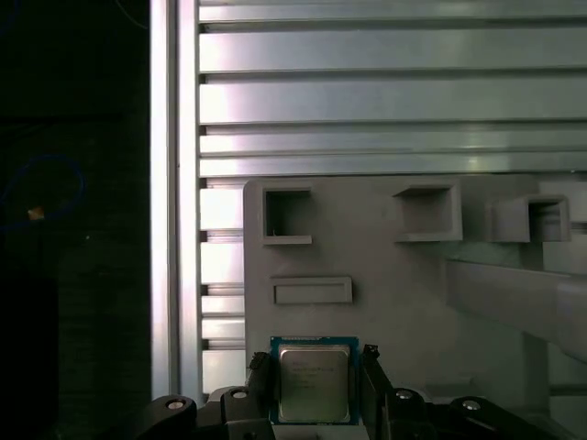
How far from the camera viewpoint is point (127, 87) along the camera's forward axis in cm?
114.2

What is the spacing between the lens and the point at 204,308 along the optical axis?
27.0 cm

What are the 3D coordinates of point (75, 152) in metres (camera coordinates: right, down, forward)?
(-0.684, -0.229, 1.137)

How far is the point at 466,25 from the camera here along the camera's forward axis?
10.93 inches

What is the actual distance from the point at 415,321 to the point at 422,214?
77mm

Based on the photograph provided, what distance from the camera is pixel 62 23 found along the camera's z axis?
1.155 meters

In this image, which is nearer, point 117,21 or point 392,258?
point 392,258

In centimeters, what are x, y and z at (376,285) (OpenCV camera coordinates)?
(6.1, 4.4, 26.2)

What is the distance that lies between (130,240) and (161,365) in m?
0.949

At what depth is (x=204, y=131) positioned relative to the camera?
0.278 metres

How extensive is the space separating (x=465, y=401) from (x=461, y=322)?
0.546ft

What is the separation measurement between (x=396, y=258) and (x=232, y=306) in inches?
4.93

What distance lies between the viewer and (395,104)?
10.77 inches

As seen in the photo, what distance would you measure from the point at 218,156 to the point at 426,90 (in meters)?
0.165

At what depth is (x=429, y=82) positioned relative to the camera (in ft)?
0.899

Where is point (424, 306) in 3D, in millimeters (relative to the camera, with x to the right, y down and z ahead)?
(95, 59, 261)

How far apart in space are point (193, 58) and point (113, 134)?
100.4cm

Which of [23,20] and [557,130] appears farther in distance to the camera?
[23,20]

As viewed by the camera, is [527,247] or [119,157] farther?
[119,157]

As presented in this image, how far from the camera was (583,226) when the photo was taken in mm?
271

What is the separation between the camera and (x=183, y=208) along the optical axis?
27.2 cm
